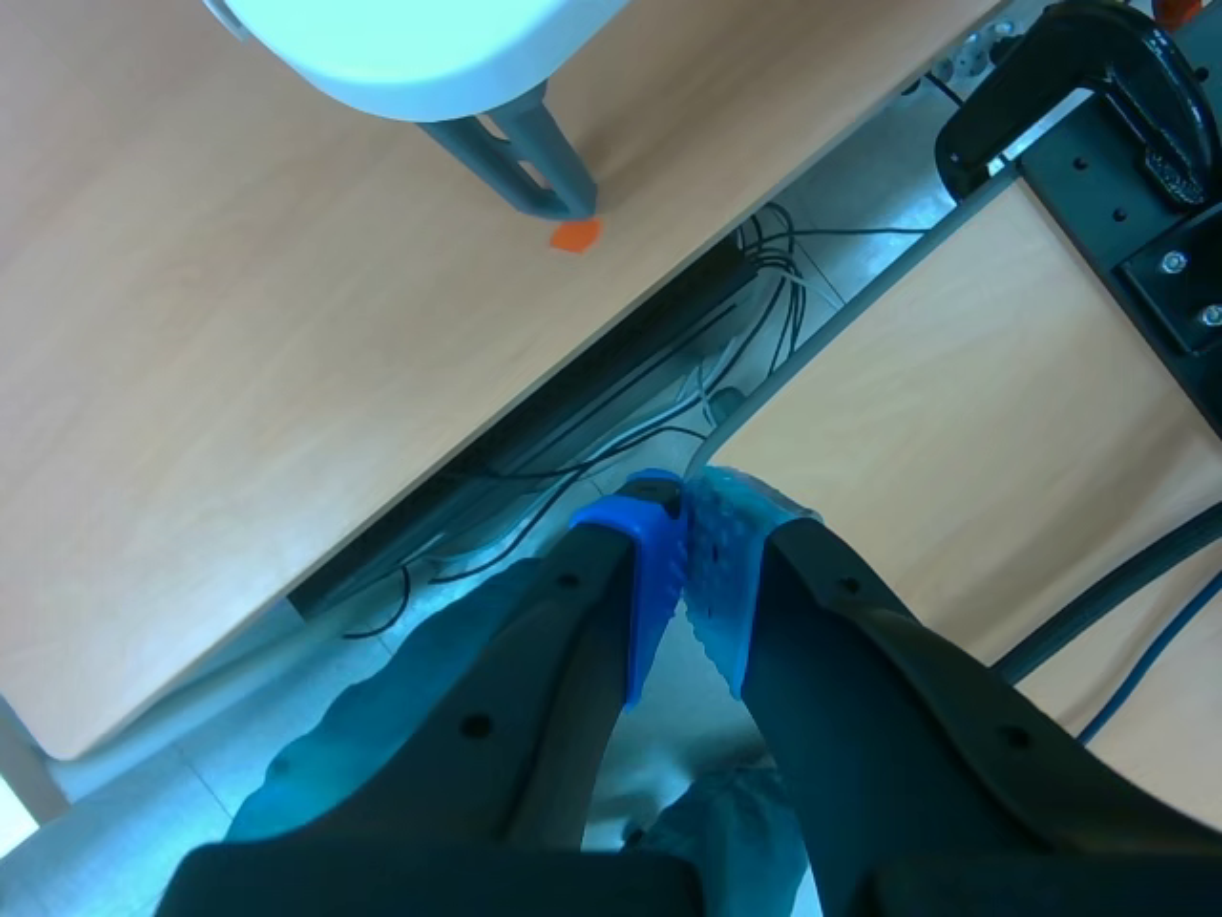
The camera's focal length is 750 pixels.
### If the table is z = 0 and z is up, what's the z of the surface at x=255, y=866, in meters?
0.371 m

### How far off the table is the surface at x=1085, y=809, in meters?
0.346 m

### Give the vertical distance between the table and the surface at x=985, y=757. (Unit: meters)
0.342 m

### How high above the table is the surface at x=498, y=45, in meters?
0.219 m

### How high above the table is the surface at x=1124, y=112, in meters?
0.017 m

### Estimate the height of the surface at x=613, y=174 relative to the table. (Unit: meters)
0.000 m

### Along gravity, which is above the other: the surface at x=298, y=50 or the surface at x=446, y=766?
the surface at x=446, y=766

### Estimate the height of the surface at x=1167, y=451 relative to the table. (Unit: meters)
0.000 m

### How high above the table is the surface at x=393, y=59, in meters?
0.224 m

